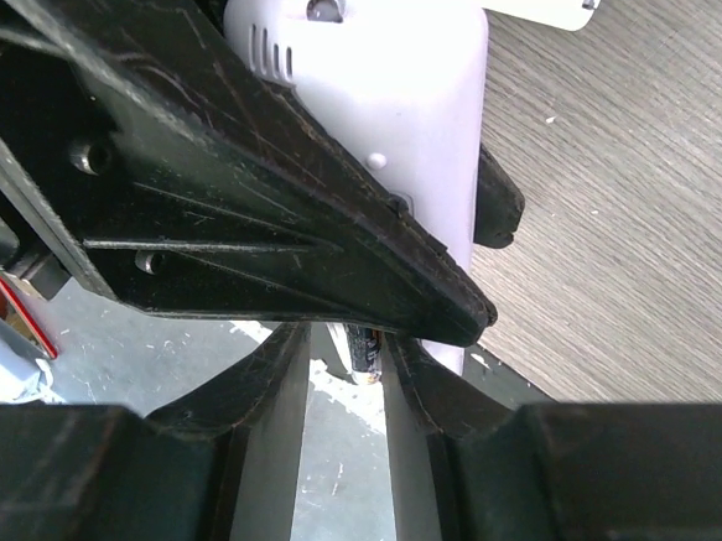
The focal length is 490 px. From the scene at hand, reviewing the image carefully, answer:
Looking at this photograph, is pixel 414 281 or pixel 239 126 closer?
pixel 239 126

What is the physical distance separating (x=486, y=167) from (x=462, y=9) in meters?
0.041

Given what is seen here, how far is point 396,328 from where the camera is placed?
0.106m

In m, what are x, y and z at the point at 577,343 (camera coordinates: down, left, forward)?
(0.041, -0.120, 0.270)

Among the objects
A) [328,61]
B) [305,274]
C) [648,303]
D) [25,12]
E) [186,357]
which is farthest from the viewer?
[186,357]

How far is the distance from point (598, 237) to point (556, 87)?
0.245 feet

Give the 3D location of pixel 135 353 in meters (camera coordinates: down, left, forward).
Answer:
(0.079, 0.214, 0.455)

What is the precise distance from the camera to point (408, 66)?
0.232ft

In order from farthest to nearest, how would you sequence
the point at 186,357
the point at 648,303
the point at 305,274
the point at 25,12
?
the point at 186,357
the point at 648,303
the point at 305,274
the point at 25,12

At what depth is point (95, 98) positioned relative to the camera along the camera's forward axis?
0.075 metres

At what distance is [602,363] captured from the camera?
10.68 inches

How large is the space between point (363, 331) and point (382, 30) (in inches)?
3.35

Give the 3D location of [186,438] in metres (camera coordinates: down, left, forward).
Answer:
(0.015, 0.016, 0.044)

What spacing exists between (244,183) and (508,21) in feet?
0.542

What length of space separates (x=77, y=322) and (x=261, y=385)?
456 mm

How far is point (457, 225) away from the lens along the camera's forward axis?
94 mm

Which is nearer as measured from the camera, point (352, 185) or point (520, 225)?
point (352, 185)

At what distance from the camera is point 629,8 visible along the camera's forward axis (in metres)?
0.180

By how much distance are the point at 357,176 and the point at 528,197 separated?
0.176 meters

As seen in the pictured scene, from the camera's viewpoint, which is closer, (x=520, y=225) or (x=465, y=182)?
(x=465, y=182)

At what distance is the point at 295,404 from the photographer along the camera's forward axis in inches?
4.56

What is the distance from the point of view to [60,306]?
46.1cm

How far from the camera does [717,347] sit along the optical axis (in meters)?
0.241
